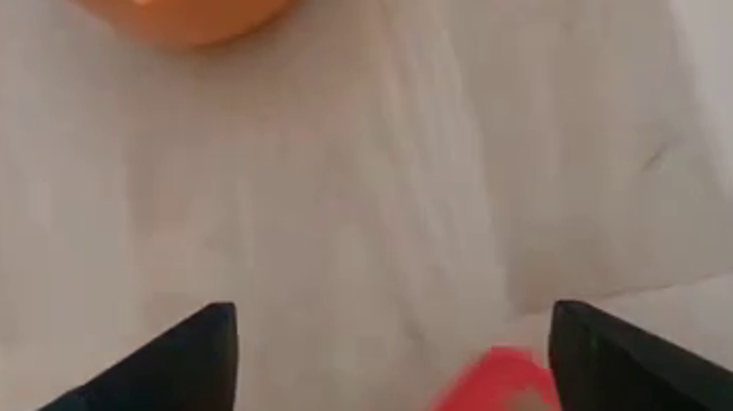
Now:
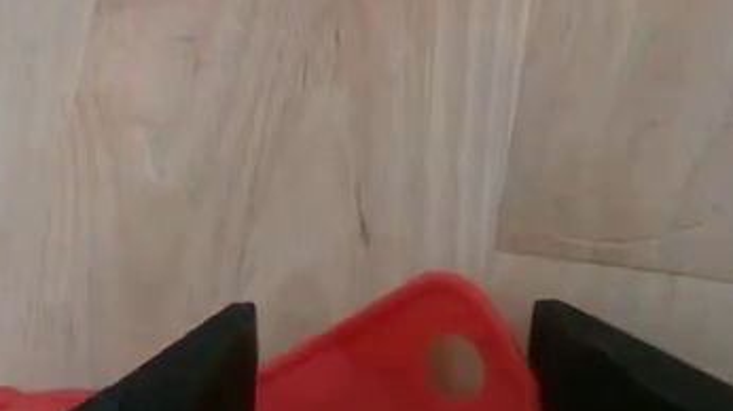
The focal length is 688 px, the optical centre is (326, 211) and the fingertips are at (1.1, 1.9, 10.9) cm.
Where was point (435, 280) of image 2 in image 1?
[494, 355]
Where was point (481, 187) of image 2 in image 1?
[489, 269]
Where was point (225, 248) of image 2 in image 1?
[312, 376]
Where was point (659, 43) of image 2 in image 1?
[571, 138]
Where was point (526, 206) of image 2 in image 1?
[527, 275]
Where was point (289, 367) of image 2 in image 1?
out of view
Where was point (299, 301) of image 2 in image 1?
[386, 400]
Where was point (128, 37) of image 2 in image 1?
[167, 250]
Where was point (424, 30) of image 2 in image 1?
[401, 171]
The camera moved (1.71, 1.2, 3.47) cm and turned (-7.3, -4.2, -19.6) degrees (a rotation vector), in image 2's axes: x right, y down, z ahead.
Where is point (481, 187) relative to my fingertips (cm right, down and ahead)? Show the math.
Same point in image 1: (489, 269)
Lens distortion: small
Without the rotation = (489, 269) rotated by (7.3, 4.2, 19.6) degrees = (526, 244)
Shift in y = 244 − 187 = 57 px
Pixels from centre = 244 − 211 = 33 px
Depth = (focal length × move down − pixels from centre × move ahead) / shift = (688 × 1.2 − 33 × 3.47) / 57 = (825.6 − 114.51) / 57 = 711.09 / 57 = 12.5 cm
Right of the camera = (x − centre x) × depth / focal length = (481 − 326) × 12.5 / 688 = 2.8 cm
Down from the camera = (y − centre y) × depth / focal length = (187 − 211) × 12.5 / 688 = -0.4 cm
Offset = (right, down, depth) − fingertips = (2.8, -0.4, 12.5) − (1.1, 1.9, 10.9) = (1.7, -2.3, 1.6) cm
Between the fingers? no
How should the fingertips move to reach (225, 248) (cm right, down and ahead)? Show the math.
Same point in image 1: (312, 376)
Lens distortion: small
Without the rotation = (312, 376) rotated by (7.3, 4.2, 19.6) degrees = (323, 282)
Shift in x = 323 − 225 = 98 px
Pixels from centre = 323 − 326 = -3 px
Depth = (focal length × move right − pixels from centre × move ahead) / shift = (688 × 1.71 − (-3) × 3.47) / 98 = (1176.48 − (-10.41)) / 98 = 1186.89 / 98 = 12.1 cm
Right of the camera = (x − centre x) × depth / focal length = (225 − 326) × 12.1 / 688 = -1.8 cm
Down from the camera = (y − centre y) × depth / focal length = (248 − 211) × 12.1 / 688 = 0.7 cm
Offset = (right, down, depth) − fingertips = (-1.8, 0.7, 12.1) − (1.1, 1.9, 10.9) = (-2.9, -1.2, 1.2) cm
Between the fingers? no
